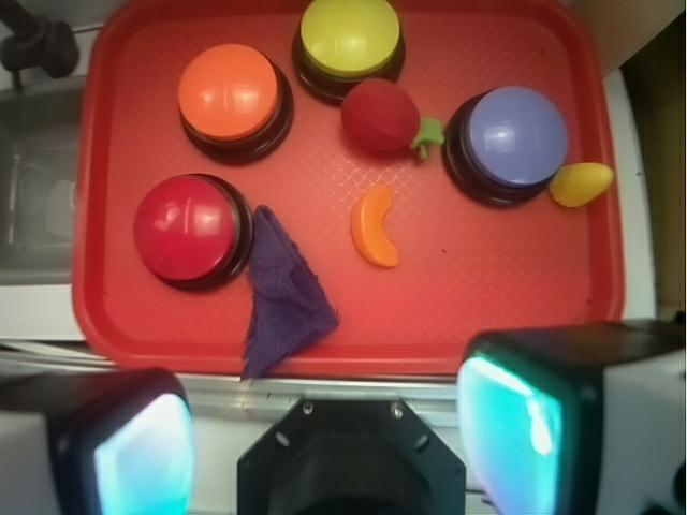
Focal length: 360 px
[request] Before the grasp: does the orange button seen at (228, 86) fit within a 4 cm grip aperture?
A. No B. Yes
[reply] A.
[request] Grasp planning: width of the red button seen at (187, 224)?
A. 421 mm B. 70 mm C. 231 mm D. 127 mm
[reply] B.
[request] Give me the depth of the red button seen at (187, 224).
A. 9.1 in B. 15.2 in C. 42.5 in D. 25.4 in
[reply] A.
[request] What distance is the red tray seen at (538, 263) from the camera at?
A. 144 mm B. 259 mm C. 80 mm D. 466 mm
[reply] B.
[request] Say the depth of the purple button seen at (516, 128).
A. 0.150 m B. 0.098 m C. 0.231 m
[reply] C.
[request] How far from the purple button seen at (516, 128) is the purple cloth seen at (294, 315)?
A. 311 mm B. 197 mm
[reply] B.
